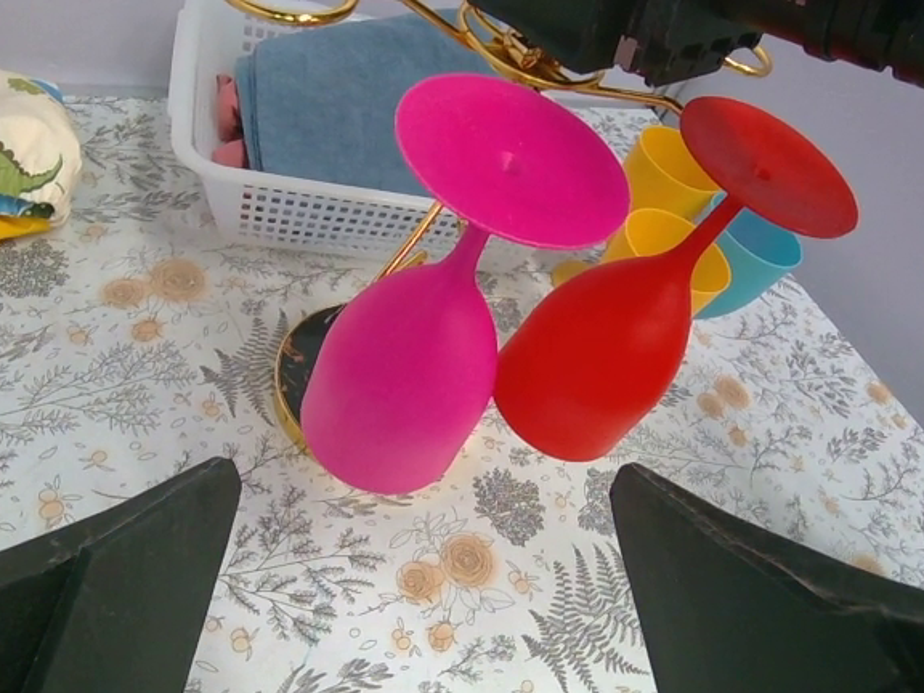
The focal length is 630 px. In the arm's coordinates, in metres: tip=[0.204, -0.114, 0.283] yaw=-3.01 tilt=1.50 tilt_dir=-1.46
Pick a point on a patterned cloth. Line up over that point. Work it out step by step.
Patterned cloth: pixel (448, 626)
Spot straight below the gripper: (281, 684)
Offset right in the picture ≈ 0.104 m
Offset up in the picture ≈ 0.043 m
Picture right, in the arm's axes = (cos(yaw), sin(yaw)) = (cos(-3.01), sin(-3.01)) = (-0.991, -0.131)
Picture up, in the arm's axes = (-sin(yaw), cos(yaw)) = (0.131, -0.991)
Move = offset right · picture right + offset up · picture up = 0.104 · (-0.991, -0.131) + 0.043 · (0.131, -0.991) = (-0.097, -0.056) m
New position = tip + move = (0.204, -0.114) + (-0.097, -0.056) = (0.107, -0.170) m
Distance to move = √((-0.097)² + (-0.056)²) = 0.112 m
Lined up before moving (within 0.02 m)? 0.112 ≥ 0.02, so no
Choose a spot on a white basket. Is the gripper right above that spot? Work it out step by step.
White basket: pixel (270, 209)
Spot straight below the gripper: (281, 684)
Offset right in the picture ≈ -0.060 m
Offset up in the picture ≈ 0.314 m
Picture right, in the arm's axes = (cos(yaw), sin(yaw)) = (cos(-3.01), sin(-3.01)) = (-0.991, -0.131)
Picture up, in the arm's axes = (-sin(yaw), cos(yaw)) = (0.131, -0.991)
Move = offset right · picture right + offset up · picture up = -0.060 · (-0.991, -0.131) + 0.314 · (0.131, -0.991) = (0.101, -0.303) m
New position = tip + move = (0.204, -0.114) + (0.101, -0.303) = (0.305, -0.417) m
Distance to move = √(0.101² + (-0.303)²) = 0.319 m
Lined up (within 0.02 m)? 0.319 ≥ 0.02, so no
